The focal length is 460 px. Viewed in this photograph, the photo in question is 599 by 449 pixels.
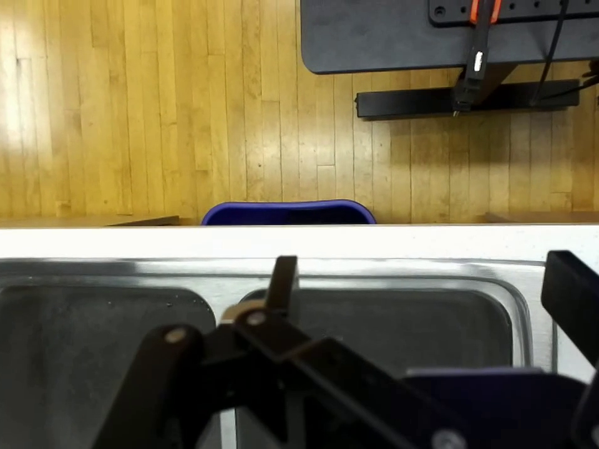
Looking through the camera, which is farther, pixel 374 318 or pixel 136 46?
pixel 136 46

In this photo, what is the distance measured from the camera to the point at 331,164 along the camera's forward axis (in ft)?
4.676

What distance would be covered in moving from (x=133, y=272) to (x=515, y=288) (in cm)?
49.7

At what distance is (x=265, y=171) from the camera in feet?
4.848

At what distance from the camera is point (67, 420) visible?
84.4 cm

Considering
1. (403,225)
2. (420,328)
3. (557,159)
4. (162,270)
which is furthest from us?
(557,159)

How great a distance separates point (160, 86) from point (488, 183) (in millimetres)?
1090

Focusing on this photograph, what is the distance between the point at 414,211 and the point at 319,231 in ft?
2.832

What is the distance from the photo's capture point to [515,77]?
4.163 ft

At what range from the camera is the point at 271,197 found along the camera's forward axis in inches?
58.35

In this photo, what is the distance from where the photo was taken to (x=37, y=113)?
164.9 cm

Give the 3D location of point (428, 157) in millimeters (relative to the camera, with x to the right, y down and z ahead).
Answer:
(393, -204, 1352)

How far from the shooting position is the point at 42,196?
1673 mm

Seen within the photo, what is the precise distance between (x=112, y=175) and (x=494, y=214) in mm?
1240

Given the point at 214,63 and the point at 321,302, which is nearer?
the point at 321,302

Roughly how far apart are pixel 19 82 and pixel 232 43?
2.568 feet

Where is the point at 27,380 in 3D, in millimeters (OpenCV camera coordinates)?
(-440, 253, 781)

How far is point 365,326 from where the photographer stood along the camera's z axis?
2.306ft

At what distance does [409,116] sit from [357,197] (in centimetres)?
29.4

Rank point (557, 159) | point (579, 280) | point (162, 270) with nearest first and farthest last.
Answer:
point (579, 280) < point (162, 270) < point (557, 159)

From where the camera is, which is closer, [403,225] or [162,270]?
[403,225]

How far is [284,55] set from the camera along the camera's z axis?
4.684 feet

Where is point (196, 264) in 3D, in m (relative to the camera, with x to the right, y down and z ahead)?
(-0.137, 0.054, 0.623)
